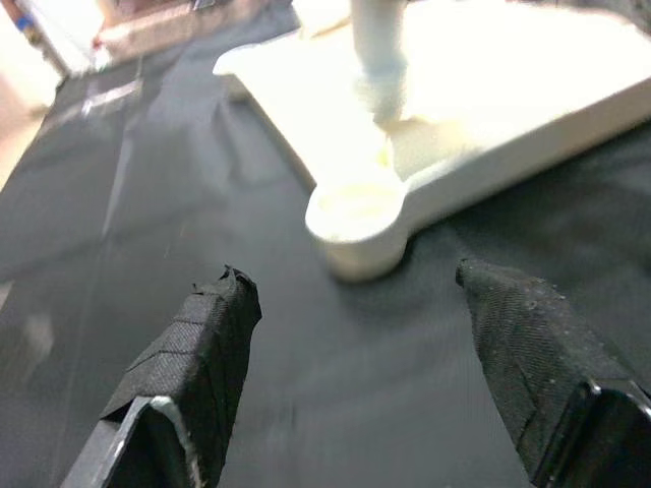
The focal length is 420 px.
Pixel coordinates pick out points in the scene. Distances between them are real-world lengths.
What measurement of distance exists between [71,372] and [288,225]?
0.541 feet

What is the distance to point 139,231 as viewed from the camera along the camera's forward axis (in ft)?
1.147

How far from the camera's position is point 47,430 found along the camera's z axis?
0.735 ft

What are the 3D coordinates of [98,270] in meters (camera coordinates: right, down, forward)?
(-0.182, 0.021, 0.324)

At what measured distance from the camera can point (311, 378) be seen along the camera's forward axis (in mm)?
205

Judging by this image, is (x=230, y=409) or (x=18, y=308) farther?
(x=18, y=308)

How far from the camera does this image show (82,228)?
0.379 m

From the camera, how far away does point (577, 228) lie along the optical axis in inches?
9.04

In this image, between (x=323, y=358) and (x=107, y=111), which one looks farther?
(x=107, y=111)

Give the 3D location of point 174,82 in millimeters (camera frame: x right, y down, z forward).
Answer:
(-235, -245, 625)

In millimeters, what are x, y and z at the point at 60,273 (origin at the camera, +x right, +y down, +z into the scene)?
(-218, 24, 334)

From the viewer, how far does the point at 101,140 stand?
1.728 ft

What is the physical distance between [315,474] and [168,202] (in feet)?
0.914

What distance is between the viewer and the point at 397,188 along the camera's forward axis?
0.797ft

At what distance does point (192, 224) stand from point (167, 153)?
15.5 centimetres

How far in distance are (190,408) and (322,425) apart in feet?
0.444

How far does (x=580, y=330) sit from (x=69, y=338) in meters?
0.300

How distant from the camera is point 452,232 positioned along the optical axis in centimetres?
25.2

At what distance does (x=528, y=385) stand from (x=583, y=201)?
210 mm

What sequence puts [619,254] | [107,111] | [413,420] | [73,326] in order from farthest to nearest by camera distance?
[107,111] > [73,326] > [619,254] > [413,420]

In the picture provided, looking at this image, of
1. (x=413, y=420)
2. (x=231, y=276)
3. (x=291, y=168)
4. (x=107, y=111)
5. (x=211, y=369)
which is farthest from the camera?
(x=107, y=111)

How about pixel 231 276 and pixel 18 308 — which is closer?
pixel 231 276

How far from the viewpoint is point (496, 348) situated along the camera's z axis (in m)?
0.086
